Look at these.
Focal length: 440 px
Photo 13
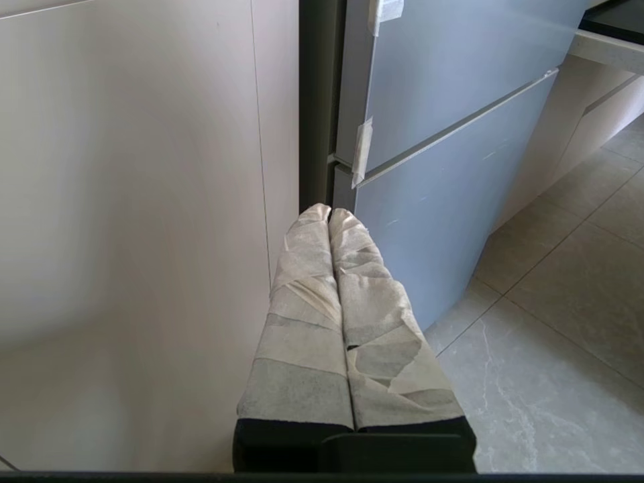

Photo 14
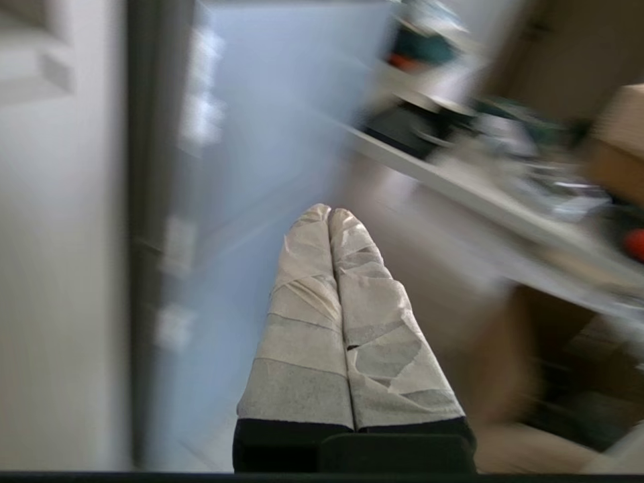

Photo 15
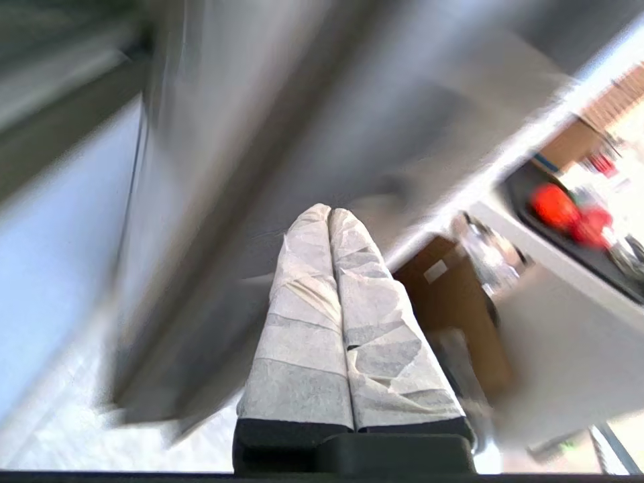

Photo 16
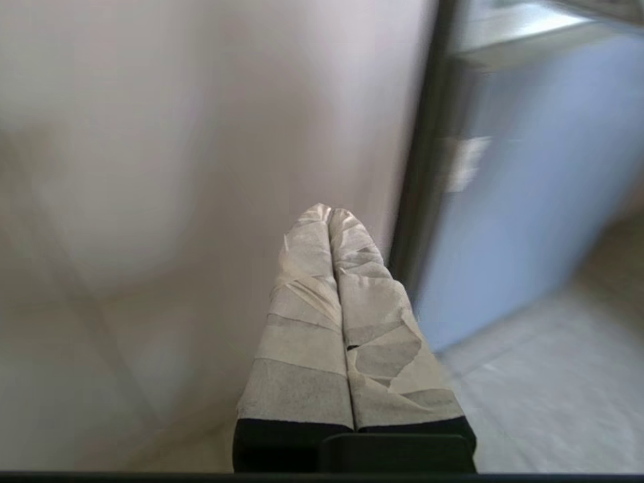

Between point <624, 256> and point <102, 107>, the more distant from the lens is point <624, 256>.
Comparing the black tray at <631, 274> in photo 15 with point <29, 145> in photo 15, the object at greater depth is the black tray at <631, 274> in photo 15.
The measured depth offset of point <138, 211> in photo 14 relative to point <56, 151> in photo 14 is 13.0 centimetres.
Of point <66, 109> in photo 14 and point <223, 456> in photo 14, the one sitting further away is point <223, 456> in photo 14.
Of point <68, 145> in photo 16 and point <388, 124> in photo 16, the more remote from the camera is point <388, 124> in photo 16.
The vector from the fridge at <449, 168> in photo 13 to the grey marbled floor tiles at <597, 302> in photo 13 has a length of 102.6 centimetres.
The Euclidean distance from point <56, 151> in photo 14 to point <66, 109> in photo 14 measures 4.6 centimetres.
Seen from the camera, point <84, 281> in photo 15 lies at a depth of 81.1 centimetres.
